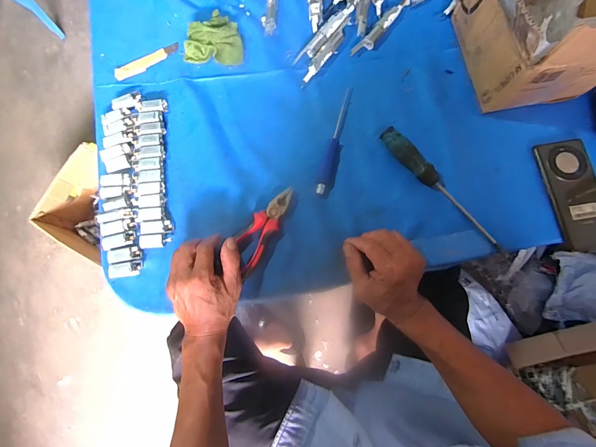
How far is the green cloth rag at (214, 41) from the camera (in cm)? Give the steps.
Edges: (184, 43), (243, 43)
Real size across the view ≈ 10.0 cm
Size in the image = 243 − 184 = 59 px
Focal length ≈ 310 px
Distance from the camera = focal length × real size / size in the image = 310 × 10.0 / 59 = 52.5 cm
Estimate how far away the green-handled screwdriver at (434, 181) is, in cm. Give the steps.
Edges: (383, 131), (504, 252)
Real size across the view ≈ 25.0 cm
Size in the image = √((504 − 383)² + (252 − 131)²) = 171 px
Distance from the camera = focal length × real size / size in the image = 310 × 25.0 / 171 = 45.3 cm
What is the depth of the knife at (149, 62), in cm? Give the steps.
Edges: (114, 76), (178, 48)
Real size across the view ≈ 12.0 cm
Size in the image = √((178 − 114)² + (76 − 48)²) = 70 px
Distance from the camera = focal length × real size / size in the image = 310 × 12.0 / 70 = 53.1 cm
